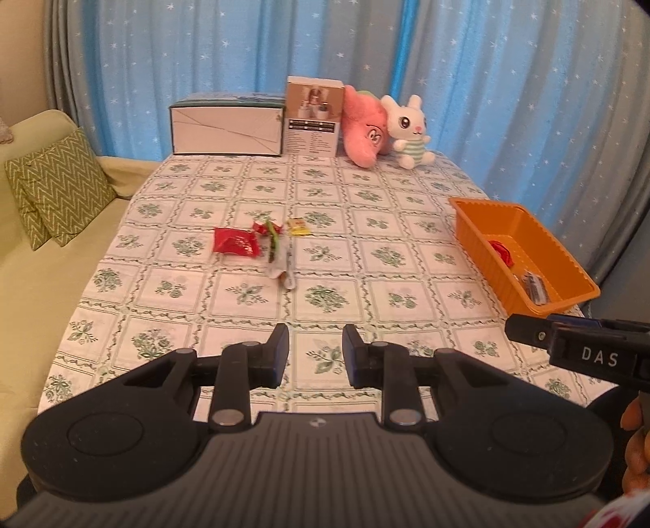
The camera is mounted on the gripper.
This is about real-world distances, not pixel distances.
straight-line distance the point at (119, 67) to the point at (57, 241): 0.754 m
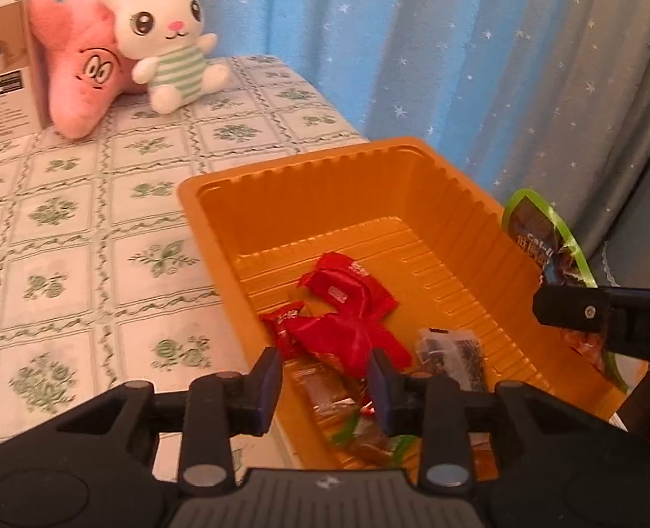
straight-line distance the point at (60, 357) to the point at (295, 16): 0.687 m
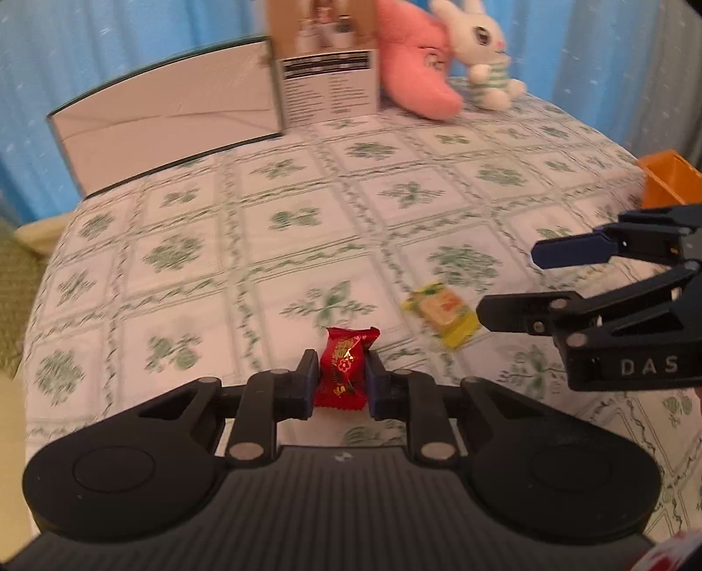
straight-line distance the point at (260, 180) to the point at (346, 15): 0.231 m
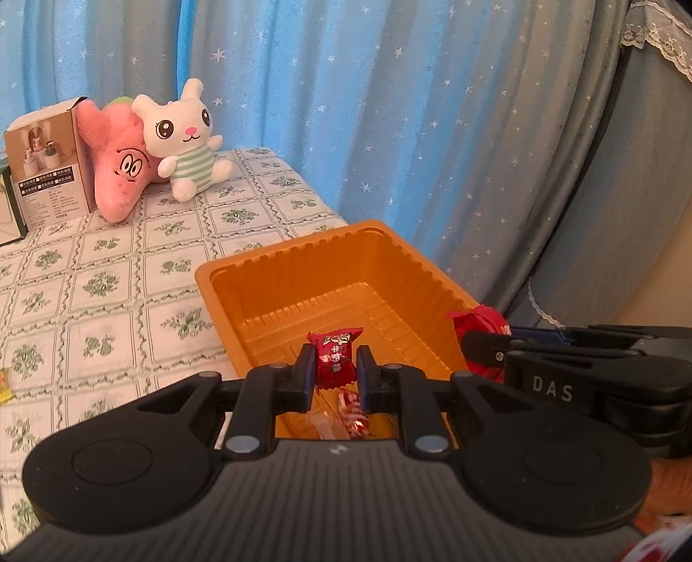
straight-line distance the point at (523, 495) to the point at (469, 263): 1.162 m
